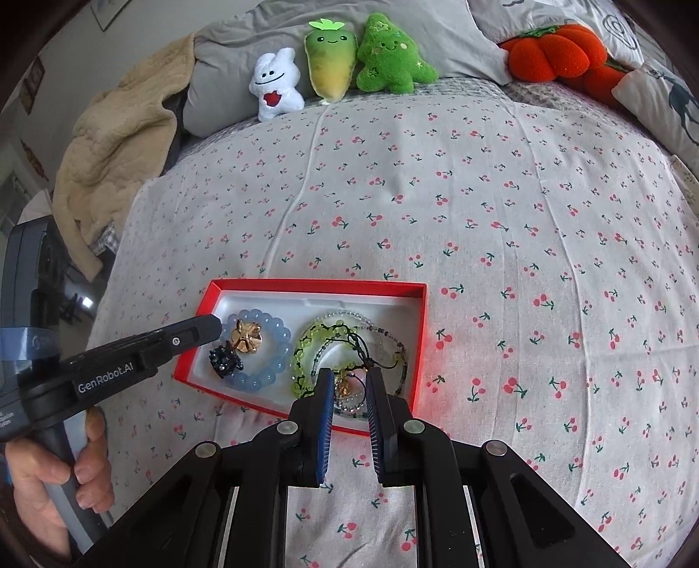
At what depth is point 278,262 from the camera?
267 millimetres

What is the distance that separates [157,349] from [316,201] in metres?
0.236

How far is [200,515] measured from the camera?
0.130ft

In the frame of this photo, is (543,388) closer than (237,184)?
Yes

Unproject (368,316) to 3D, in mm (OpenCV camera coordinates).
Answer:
(11, 6, 177)

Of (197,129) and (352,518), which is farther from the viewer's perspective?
(197,129)

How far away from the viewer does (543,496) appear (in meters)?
0.041

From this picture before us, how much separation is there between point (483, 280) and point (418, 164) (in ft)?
0.528

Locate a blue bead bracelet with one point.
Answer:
[280,334]

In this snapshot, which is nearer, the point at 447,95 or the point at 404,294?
the point at 404,294

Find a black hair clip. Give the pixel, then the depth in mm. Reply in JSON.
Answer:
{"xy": [225, 359], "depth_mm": 169}

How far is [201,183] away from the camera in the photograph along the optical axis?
1.300 feet

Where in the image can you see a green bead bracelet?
[306,345]

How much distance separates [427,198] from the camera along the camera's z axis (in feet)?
0.842

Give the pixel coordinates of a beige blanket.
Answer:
(114, 149)

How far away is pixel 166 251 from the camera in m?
0.363

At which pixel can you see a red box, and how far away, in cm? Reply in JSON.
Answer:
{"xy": [315, 287], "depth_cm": 18.6}

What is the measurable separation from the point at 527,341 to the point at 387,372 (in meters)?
0.111

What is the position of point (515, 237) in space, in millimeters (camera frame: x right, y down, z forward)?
(151, -65, 209)

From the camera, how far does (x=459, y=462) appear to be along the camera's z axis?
6.4 cm

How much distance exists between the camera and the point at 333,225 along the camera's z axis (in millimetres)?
263

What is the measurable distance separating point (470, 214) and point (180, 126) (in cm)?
87.7
